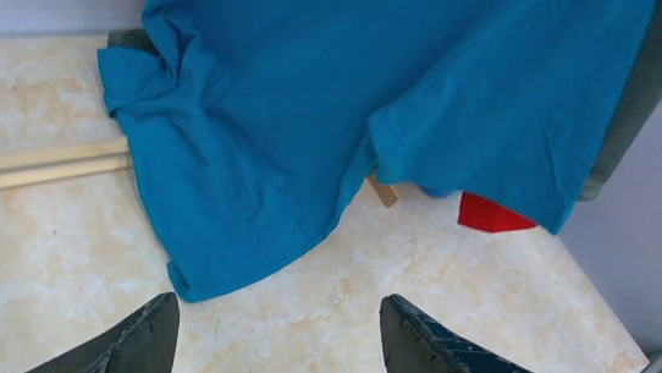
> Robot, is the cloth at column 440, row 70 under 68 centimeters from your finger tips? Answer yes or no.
yes
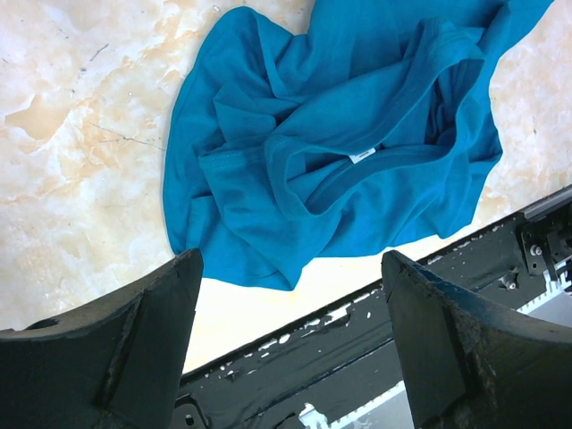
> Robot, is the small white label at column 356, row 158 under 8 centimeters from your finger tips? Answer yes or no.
no
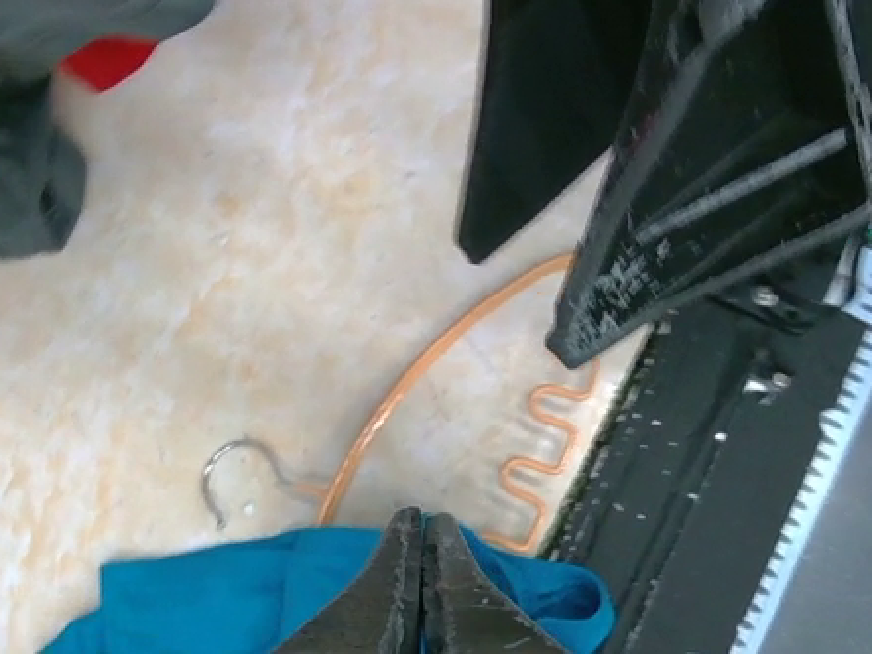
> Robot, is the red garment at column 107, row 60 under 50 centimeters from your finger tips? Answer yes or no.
yes
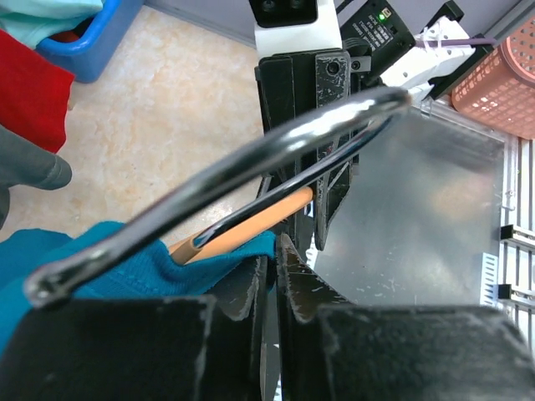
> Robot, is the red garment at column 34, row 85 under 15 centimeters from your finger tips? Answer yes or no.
no
